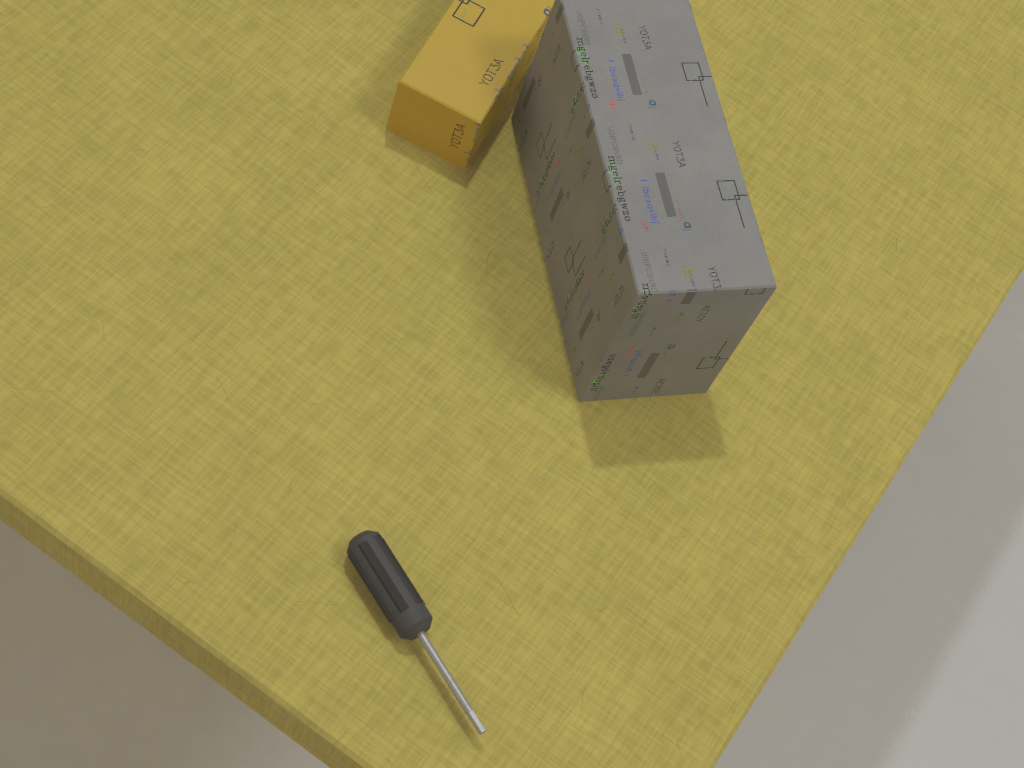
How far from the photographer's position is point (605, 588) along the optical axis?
0.766 metres

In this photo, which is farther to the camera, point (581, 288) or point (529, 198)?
point (529, 198)

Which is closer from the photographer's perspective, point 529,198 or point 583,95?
point 583,95

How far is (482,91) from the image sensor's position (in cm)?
83.6

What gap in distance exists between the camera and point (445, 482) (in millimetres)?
774

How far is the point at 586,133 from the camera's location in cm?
77.5

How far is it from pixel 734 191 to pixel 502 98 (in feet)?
0.491

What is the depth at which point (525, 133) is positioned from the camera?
86.0cm

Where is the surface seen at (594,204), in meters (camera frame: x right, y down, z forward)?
(0.037, -0.079, 0.771)

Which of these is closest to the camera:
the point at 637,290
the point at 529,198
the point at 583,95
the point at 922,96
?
the point at 637,290

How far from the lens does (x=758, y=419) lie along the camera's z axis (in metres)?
0.828

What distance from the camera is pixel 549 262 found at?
0.837 m

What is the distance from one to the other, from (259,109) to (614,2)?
0.595ft

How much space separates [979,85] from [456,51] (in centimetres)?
31.3

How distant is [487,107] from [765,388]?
0.621 feet

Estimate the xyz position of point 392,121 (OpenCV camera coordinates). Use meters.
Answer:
(-0.058, -0.129, 0.853)

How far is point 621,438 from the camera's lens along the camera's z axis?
805 millimetres

